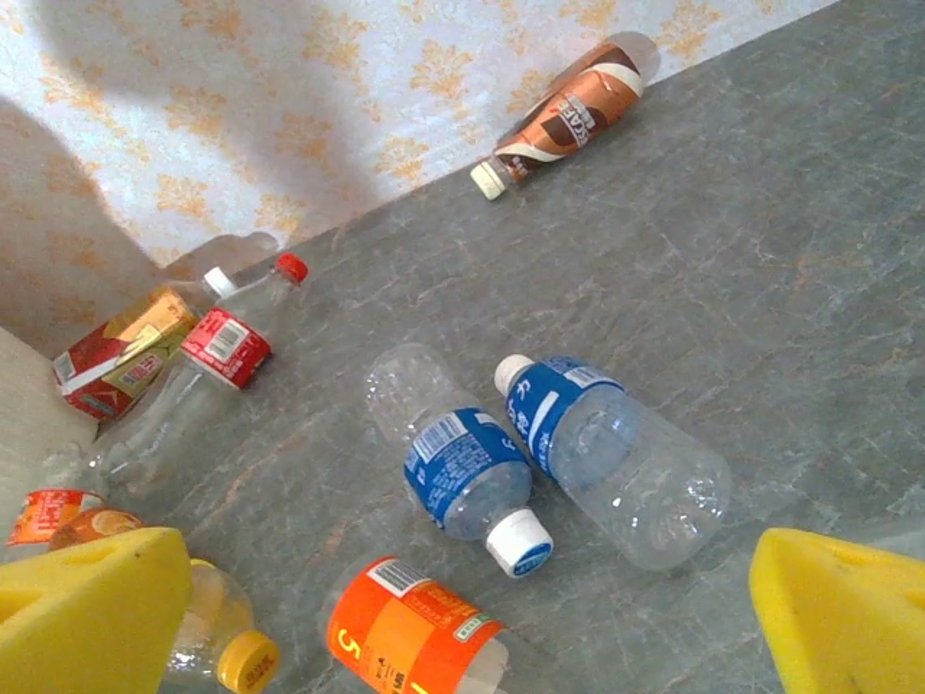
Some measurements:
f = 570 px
**If the orange-label bottle at pixel (409, 636) were moved slightly rightward in the frame, would it get farther from the brown bottle at pixel (586, 100) in the image?**
No.

**If you walked around to the far side and faced the camera, would the brown bottle at pixel (586, 100) be on your right or left relative to the orange-label bottle at pixel (409, 636)?**
Left.

**With +z pointing forward from the camera, does the orange-label bottle at pixel (409, 636) have the greater z coordinate compared with the brown bottle at pixel (586, 100)?**
No.

